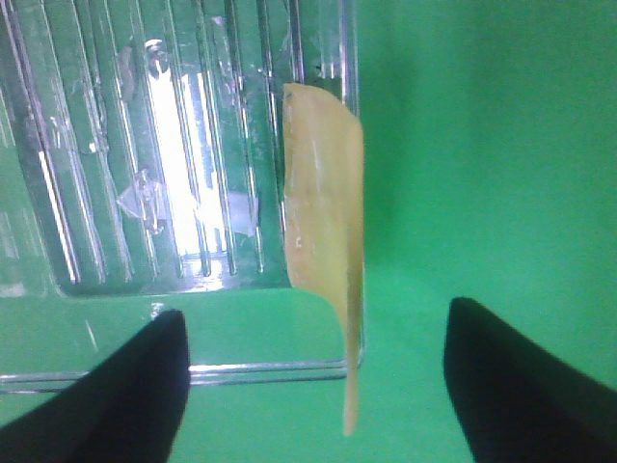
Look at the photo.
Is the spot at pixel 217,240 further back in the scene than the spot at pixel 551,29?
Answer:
Yes
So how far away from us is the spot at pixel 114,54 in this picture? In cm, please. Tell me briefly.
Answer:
The spot at pixel 114,54 sits 17.3 centimeters from the camera.
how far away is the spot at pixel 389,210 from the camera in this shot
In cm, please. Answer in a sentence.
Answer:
Looking through the camera, the spot at pixel 389,210 is about 19.1 centimeters away.
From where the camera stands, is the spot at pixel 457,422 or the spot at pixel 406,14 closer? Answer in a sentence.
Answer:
From the camera's viewpoint, the closer of the spot at pixel 457,422 and the spot at pixel 406,14 is the spot at pixel 406,14.
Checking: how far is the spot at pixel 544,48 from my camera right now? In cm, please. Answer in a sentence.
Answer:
The spot at pixel 544,48 appears at a camera distance of 16.8 centimeters.
